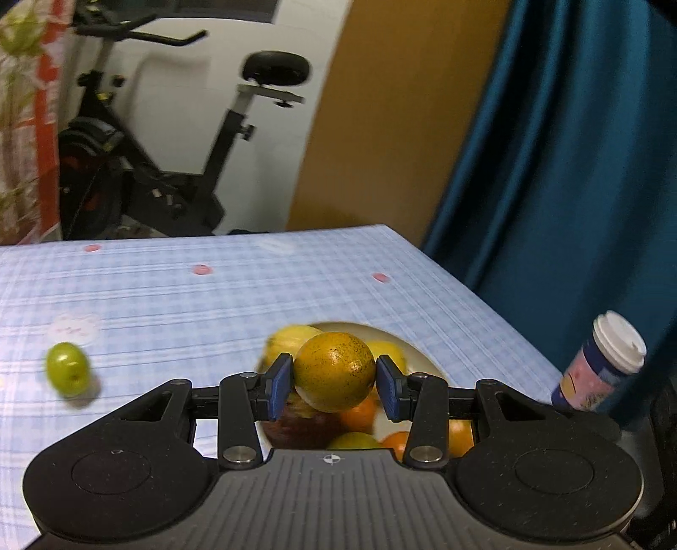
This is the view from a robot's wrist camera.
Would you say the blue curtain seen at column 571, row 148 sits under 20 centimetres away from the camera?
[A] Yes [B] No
B
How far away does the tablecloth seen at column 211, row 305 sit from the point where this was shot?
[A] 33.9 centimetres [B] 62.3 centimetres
A
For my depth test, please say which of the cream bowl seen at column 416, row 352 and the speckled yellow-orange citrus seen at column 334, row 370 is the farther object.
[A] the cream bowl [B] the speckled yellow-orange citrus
A
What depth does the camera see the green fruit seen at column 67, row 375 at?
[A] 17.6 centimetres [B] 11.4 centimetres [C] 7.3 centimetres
A
